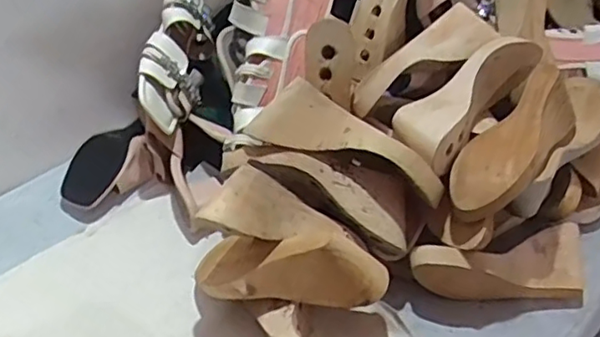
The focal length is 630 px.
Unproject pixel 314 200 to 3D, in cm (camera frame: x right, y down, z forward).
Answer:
(1.6, 3.6, 70.3)

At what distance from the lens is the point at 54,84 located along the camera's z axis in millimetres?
894

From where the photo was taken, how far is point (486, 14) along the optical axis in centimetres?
86.1

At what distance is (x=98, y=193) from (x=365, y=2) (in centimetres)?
44.3

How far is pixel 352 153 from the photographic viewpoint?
69.3 centimetres

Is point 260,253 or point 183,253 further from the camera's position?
point 183,253

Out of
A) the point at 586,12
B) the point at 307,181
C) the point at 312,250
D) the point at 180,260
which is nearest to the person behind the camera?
the point at 312,250

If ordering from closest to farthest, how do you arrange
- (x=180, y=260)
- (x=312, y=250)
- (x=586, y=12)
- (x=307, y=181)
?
1. (x=312, y=250)
2. (x=307, y=181)
3. (x=180, y=260)
4. (x=586, y=12)

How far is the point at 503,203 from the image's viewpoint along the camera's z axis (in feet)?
2.139

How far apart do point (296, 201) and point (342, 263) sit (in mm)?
101

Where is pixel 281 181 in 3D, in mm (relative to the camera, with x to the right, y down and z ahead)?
(-21, 14, 695)

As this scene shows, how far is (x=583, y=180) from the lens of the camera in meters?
0.794

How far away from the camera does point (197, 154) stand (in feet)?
2.984

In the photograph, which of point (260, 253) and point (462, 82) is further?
point (462, 82)

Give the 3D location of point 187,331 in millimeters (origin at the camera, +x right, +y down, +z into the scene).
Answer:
(-128, 186, 712)

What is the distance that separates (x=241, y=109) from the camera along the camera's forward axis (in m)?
0.778

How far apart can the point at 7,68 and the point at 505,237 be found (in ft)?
2.302

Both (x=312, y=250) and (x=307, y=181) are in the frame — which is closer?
(x=312, y=250)

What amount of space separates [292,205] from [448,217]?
0.180m

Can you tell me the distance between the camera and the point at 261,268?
0.653 metres

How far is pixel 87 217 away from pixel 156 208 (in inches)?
3.61

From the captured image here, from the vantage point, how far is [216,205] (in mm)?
639

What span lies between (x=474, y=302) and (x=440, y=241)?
0.091m
